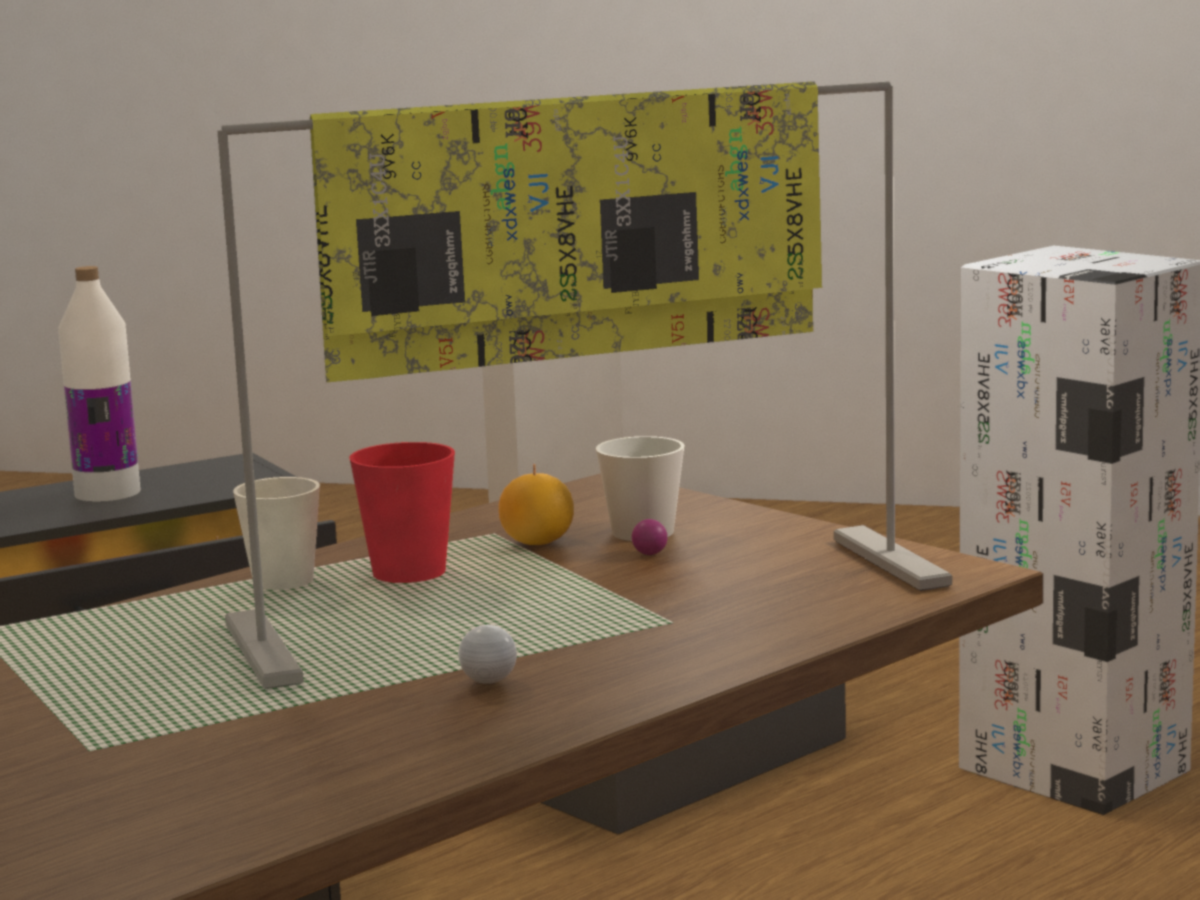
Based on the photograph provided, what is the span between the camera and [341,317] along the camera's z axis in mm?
1600

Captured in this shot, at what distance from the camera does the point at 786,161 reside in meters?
1.695

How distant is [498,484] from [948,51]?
1475 mm

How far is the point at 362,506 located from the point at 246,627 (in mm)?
178

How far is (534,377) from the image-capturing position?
4.242 m

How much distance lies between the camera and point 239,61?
5.286 m

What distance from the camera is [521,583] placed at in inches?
70.78

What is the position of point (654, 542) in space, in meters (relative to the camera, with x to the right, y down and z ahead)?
(0.047, 0.080, 1.848)

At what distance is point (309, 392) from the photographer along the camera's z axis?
17.889 feet

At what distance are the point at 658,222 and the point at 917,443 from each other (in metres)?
3.464

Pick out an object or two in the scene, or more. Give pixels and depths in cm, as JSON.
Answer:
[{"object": "ball", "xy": [487, 654], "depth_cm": 154.1}]

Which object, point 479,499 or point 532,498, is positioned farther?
point 479,499

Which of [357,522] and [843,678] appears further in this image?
[357,522]

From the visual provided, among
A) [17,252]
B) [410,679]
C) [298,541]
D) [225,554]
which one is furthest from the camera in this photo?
[17,252]

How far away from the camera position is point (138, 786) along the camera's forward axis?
139.9 centimetres

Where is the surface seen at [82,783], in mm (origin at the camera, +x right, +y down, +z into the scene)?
(-340, 219, 1407)

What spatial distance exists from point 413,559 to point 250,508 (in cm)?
22.3

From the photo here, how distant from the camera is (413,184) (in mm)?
1598
